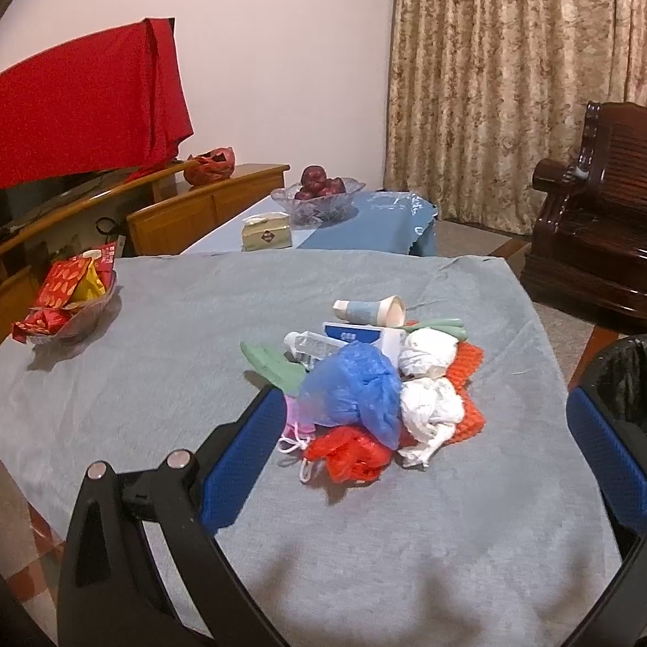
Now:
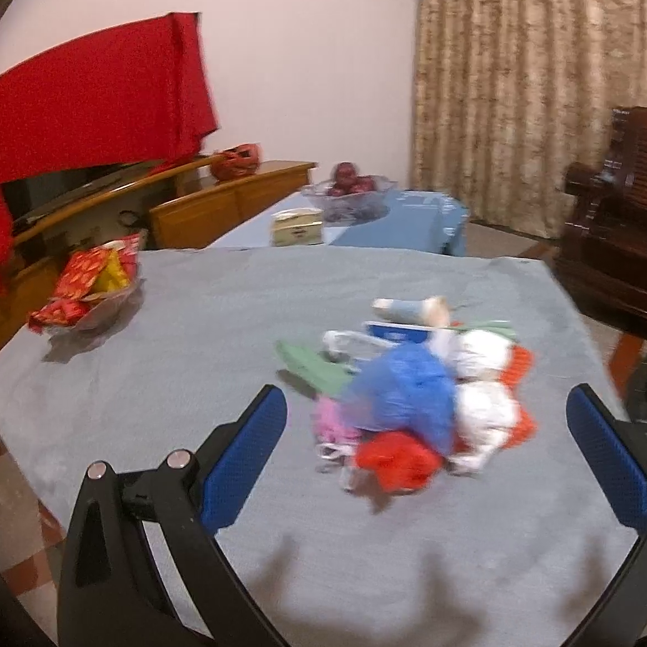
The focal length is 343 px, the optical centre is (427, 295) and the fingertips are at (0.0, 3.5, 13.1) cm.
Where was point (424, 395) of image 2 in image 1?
[371, 391]
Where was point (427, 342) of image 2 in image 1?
[377, 341]
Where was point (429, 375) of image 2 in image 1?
[375, 373]
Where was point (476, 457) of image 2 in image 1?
[422, 451]
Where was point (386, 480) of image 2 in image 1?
[339, 472]
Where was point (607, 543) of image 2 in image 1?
[556, 537]
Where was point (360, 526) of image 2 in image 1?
[315, 517]
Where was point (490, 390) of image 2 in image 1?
[435, 386]
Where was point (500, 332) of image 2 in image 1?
[448, 331]
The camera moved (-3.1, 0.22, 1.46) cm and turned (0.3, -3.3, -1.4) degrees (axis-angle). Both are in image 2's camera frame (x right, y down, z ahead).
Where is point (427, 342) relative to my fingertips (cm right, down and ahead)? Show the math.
Match in image 1: (377, 341)
Lens distortion: small
With the camera's turn undone = (377, 341) rotated by (-0.3, 3.3, 1.4) degrees = (396, 342)
Shift in x = 396 - 427 = -31 px
Pixels from centre = 396 - 427 = -31 px
Depth = (focal length * move right - pixels from centre * move ahead) / shift = (343 * (-3.1) - (-31) * 1.46) / (-31) = (-1063.3 - (-45.26)) / (-31) = -1018.04 / (-31) = 32.8 cm
Right of the camera = (x - centre x) * depth / focal length = (427 - 427) * 32.8 / 343 = 0.0 cm
Down from the camera = (y - centre y) * depth / focal length = (342 - 295) * 32.8 / 343 = 4.5 cm
From the fingertips = (right, down, depth) - fingertips = (0.0, 4.5, 32.8) - (0.0, 3.5, 13.1) = (0.0, 1.0, 19.7) cm
Would closing now pinch that exact spot? no
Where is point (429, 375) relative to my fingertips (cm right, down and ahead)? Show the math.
Match in image 1: (375, 373)
Lens distortion: small
With the camera's turn undone = (375, 373) rotated by (-0.3, 3.3, 1.4) degrees = (393, 373)
Shift in x = 393 - 429 = -36 px
Pixels from centre = 393 - 427 = -34 px
Depth = (focal length * move right - pixels from centre * move ahead) / shift = (343 * (-3.1) - (-34) * 1.46) / (-36) = (-1063.3 - (-49.64)) / (-36) = -1013.66 / (-36) = 28.2 cm
Right of the camera ≈ 0.1 cm
Down from the camera ≈ 6.7 cm
From the fingertips = (right, down, depth) - fingertips = (0.1, 6.7, 28.2) - (0.0, 3.5, 13.1) = (0.1, 3.2, 15.1) cm
Would closing now pinch that exact spot? no
